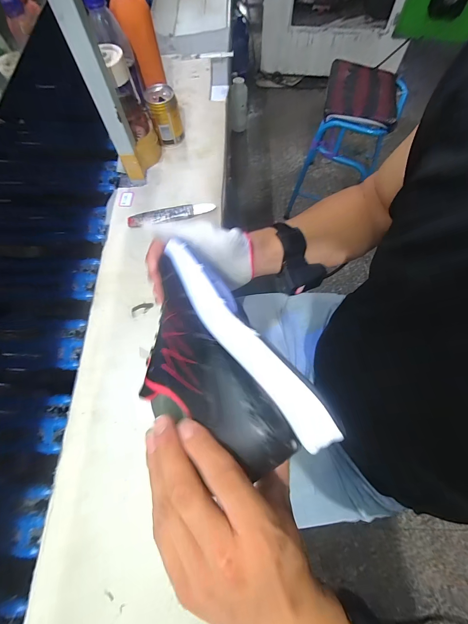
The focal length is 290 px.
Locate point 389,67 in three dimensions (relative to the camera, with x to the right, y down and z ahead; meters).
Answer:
(0.876, -1.378, 1.622)

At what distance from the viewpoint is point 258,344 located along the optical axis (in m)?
0.200

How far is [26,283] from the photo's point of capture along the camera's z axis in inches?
22.96

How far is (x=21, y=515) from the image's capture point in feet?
1.470

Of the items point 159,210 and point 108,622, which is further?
point 159,210

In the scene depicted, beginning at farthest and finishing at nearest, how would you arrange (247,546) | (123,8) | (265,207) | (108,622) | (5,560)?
(265,207) → (123,8) → (5,560) → (108,622) → (247,546)

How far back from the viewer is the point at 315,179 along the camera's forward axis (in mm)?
1521

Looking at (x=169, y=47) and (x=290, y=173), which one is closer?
(x=169, y=47)

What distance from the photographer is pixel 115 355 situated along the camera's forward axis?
463 mm

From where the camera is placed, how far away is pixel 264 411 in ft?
0.633

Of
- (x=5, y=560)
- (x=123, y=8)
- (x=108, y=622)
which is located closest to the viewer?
(x=108, y=622)

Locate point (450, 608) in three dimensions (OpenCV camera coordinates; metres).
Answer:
(0.660, 0.906, 0.881)

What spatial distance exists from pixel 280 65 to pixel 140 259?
175.4 cm

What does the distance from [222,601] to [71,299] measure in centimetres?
55.1

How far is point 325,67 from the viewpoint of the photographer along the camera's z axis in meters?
1.683

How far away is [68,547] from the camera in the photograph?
14.47 inches

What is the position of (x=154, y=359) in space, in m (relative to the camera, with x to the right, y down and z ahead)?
(-0.072, 0.043, 0.261)

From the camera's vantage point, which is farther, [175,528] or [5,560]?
[5,560]

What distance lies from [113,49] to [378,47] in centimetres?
175.6

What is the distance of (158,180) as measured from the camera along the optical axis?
58.9cm

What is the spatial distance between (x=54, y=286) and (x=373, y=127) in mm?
1067

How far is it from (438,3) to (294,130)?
79.0cm

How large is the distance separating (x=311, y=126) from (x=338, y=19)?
1.658ft
